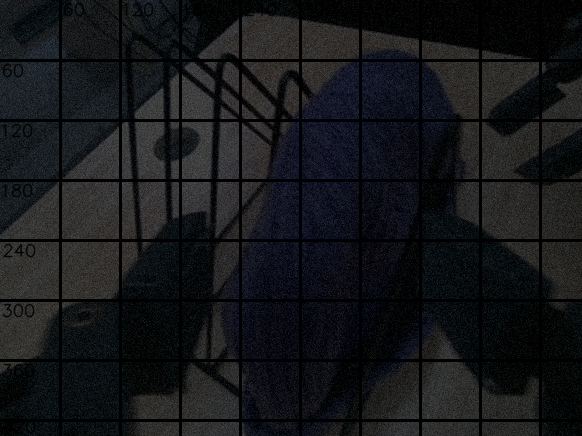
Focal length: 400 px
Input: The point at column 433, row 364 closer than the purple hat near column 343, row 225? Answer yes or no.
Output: no
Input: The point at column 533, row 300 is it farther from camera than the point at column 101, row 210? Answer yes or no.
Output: no
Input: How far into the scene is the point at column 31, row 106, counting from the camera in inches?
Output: 58.9 in
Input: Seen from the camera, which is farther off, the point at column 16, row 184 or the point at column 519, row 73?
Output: the point at column 16, row 184
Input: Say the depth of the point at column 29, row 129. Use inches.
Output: 55.6 in
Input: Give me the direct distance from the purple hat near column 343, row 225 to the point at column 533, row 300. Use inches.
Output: 2.4 in
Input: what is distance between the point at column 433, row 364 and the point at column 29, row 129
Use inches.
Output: 64.0 in
